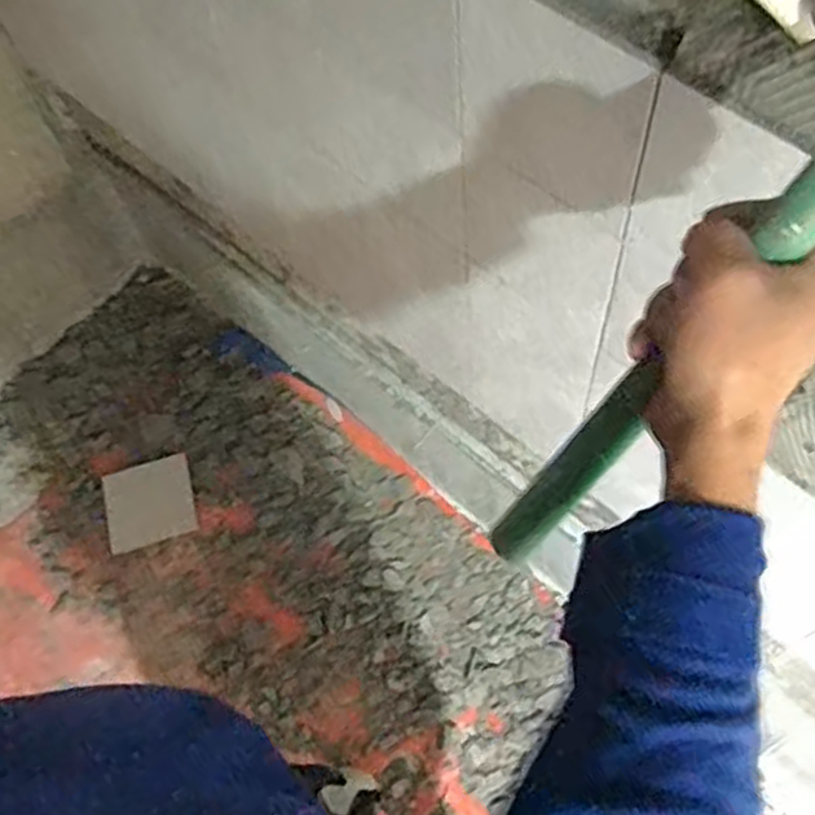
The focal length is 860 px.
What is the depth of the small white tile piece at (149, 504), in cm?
152.0
